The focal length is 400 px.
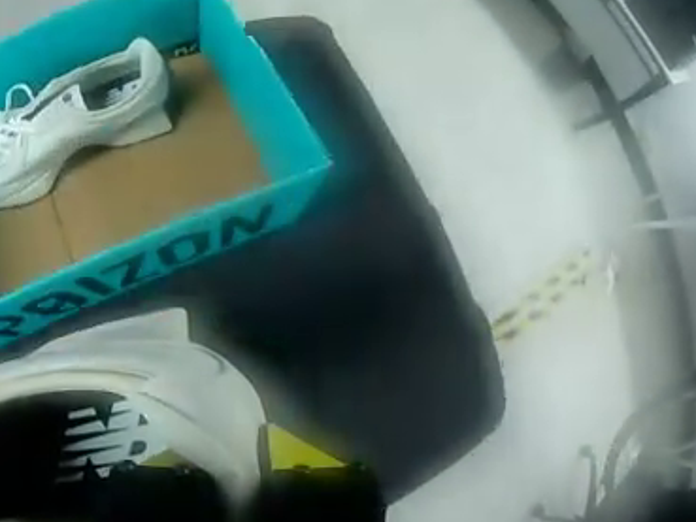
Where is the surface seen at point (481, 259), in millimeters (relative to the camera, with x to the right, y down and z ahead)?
(526, -12, 1493)

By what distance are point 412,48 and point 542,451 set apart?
1.837 m

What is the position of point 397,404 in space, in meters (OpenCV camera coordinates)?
(0.066, 0.173, 0.468)

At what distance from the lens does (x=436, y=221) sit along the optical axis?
1.753ft

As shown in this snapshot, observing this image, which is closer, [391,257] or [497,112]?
[391,257]

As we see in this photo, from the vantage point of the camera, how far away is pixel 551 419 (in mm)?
1509

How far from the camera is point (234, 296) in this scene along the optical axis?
425 millimetres

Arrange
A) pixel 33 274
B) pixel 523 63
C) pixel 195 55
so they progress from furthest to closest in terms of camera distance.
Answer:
1. pixel 523 63
2. pixel 195 55
3. pixel 33 274

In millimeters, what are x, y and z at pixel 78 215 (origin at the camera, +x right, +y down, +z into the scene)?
(-302, -57, 376)

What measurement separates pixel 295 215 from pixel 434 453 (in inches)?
13.88

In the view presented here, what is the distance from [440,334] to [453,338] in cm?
2.2

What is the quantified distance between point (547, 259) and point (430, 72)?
945mm

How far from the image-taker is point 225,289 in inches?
16.65

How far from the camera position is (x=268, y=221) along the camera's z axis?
397 millimetres

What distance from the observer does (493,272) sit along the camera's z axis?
4.929 feet

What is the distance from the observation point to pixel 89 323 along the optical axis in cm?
36.6

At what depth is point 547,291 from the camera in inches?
62.83

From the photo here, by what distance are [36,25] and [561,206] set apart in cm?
198.8

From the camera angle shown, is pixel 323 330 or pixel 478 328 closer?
pixel 323 330

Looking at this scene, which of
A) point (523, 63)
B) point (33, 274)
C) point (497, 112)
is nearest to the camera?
point (33, 274)

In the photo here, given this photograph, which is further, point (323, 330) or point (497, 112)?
point (497, 112)

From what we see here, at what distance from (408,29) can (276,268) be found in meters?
1.654

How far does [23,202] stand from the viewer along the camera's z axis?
1.138 ft
